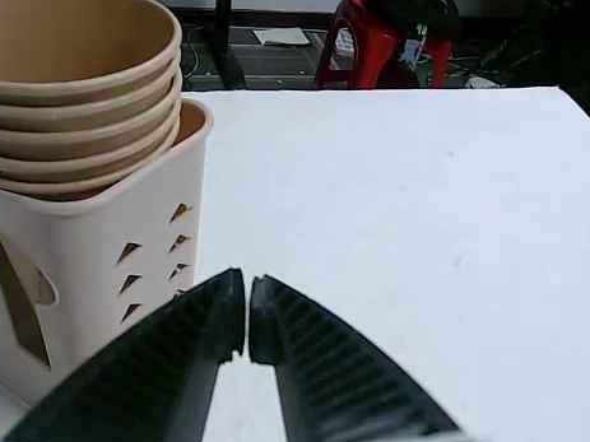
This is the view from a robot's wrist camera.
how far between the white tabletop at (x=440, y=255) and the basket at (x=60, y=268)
26 centimeters

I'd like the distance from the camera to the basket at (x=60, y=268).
17 centimeters

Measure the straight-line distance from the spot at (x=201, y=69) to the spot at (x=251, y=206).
117 centimeters

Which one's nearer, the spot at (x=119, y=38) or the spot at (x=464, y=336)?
the spot at (x=119, y=38)

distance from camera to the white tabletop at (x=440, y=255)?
37 centimeters

